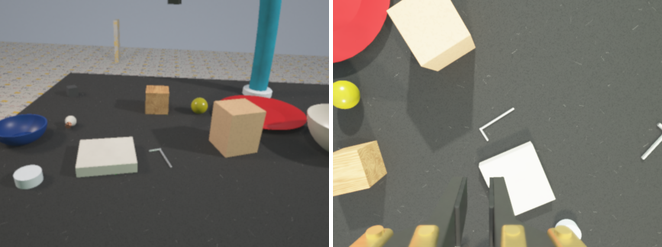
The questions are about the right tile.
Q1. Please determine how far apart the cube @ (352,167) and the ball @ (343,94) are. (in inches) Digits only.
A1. 4.2

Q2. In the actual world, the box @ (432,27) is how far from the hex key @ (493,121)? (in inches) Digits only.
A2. 6.7

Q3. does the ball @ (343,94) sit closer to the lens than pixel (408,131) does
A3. Yes

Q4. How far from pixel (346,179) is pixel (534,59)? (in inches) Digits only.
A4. 13.2

